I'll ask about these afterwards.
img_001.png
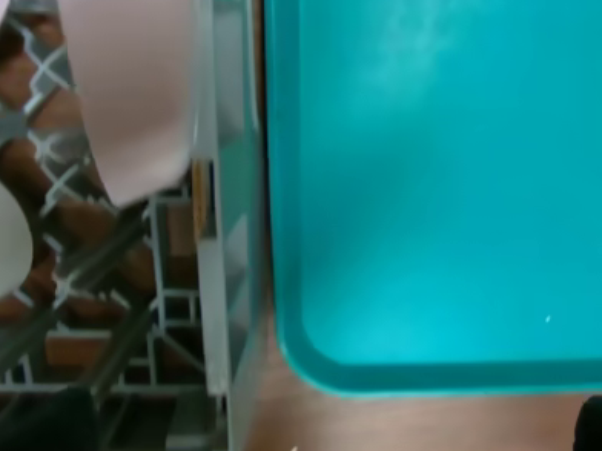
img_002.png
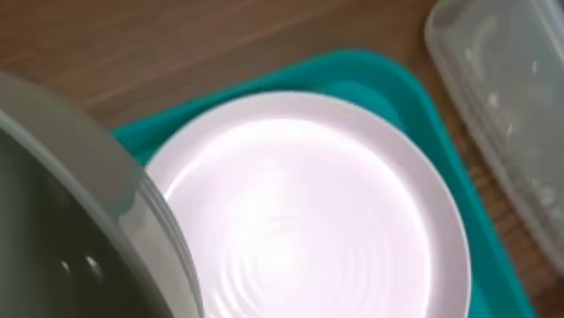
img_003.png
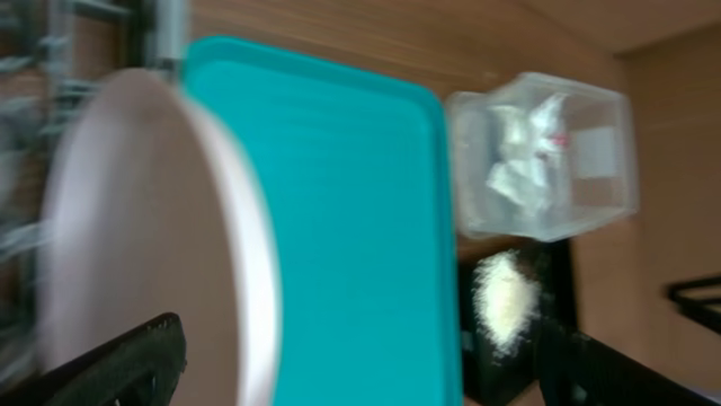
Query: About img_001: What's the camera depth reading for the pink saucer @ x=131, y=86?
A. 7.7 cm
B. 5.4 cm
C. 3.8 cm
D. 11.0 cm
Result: D. 11.0 cm
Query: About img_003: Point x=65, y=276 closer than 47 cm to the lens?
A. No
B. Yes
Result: B. Yes
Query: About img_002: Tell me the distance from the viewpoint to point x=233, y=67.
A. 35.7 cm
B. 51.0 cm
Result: A. 35.7 cm
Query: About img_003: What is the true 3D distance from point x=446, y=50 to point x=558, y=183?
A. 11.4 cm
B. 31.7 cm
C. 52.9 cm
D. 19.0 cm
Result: B. 31.7 cm
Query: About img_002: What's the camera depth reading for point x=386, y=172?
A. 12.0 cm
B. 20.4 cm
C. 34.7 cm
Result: C. 34.7 cm
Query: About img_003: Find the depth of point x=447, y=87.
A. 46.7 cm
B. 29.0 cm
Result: A. 46.7 cm
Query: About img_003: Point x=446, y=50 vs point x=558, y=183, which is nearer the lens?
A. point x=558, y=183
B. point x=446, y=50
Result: B. point x=446, y=50
